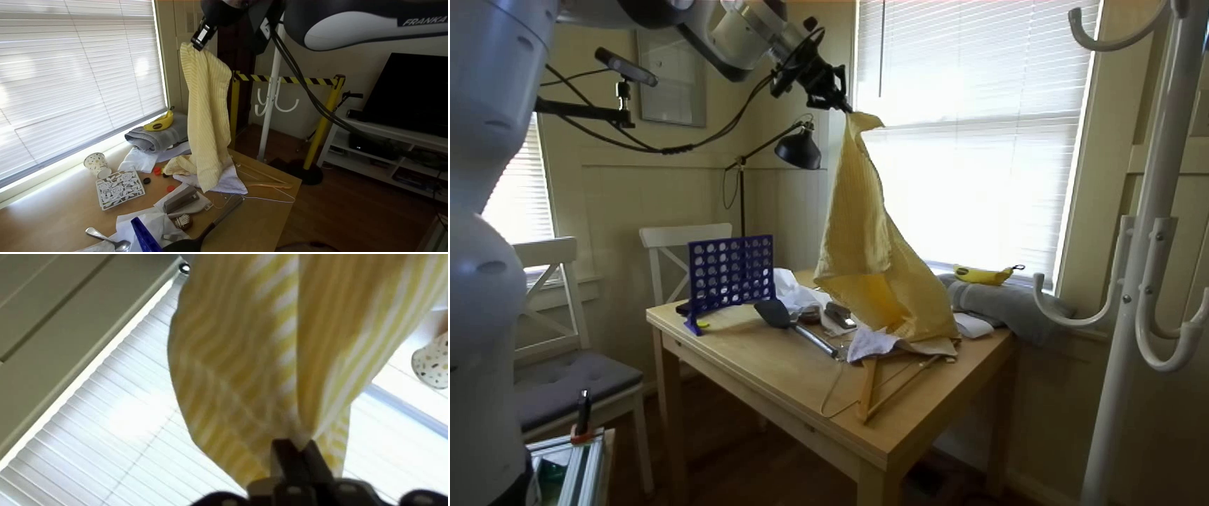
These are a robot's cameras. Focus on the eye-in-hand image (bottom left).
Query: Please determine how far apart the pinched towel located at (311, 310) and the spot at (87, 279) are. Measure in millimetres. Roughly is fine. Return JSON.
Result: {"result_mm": 852}
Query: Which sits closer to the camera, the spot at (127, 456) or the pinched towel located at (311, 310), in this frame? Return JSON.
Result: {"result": "pinched towel located at (311, 310)"}
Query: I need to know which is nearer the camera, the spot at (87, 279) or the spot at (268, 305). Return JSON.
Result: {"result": "spot at (268, 305)"}
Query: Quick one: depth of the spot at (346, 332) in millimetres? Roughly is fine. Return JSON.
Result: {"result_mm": 162}
